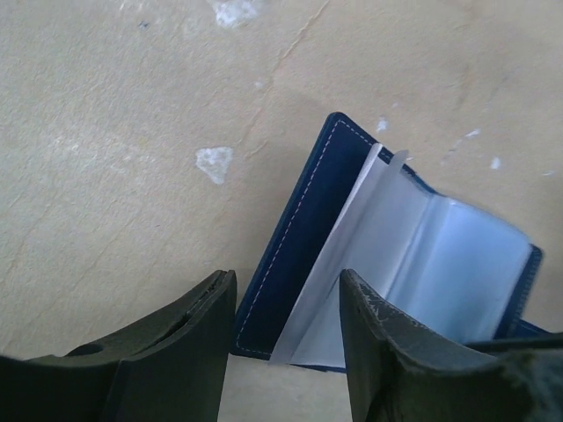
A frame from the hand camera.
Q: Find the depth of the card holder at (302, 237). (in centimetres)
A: 17 cm
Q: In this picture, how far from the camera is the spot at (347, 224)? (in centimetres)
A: 17 cm
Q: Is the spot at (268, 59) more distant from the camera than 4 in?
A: Yes
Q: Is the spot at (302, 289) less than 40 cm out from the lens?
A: Yes
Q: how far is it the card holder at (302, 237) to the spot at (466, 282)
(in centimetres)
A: 9 cm
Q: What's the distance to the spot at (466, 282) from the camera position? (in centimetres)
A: 19 cm
